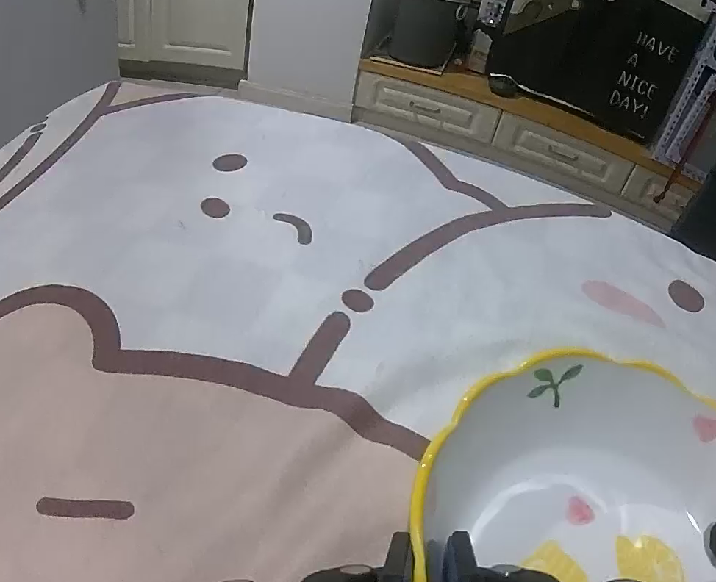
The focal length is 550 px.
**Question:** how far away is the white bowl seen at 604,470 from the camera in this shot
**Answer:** 18.1 centimetres.

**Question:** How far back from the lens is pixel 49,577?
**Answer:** 14.1 centimetres or so.

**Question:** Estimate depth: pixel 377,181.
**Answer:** Roughly 31.5 centimetres.

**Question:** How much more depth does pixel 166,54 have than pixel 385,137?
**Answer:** Depth difference is 167.5 centimetres.

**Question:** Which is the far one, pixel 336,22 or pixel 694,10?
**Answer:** Pixel 336,22, it's more distant.

